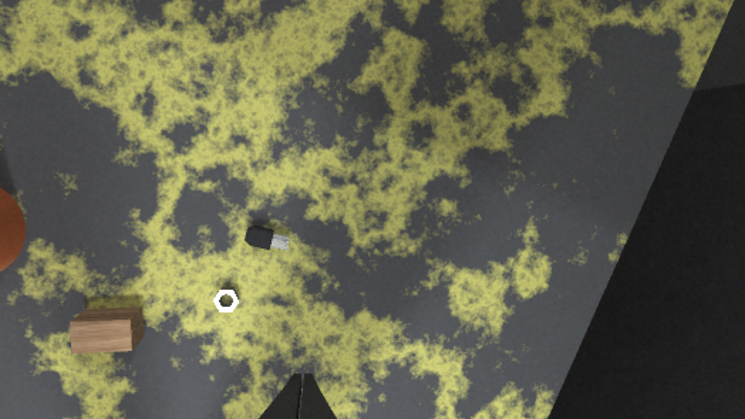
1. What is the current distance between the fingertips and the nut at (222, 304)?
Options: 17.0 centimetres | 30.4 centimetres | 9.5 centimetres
30.4 centimetres
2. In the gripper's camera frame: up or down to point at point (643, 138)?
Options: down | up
up
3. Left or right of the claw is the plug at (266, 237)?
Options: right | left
left
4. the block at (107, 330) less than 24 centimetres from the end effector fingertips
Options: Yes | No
No
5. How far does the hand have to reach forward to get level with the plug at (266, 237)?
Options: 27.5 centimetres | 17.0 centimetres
27.5 centimetres
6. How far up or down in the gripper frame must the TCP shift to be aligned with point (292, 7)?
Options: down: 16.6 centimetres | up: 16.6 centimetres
up: 16.6 centimetres
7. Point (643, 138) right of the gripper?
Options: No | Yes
Yes
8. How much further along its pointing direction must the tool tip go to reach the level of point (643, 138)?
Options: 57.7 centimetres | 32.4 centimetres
32.4 centimetres
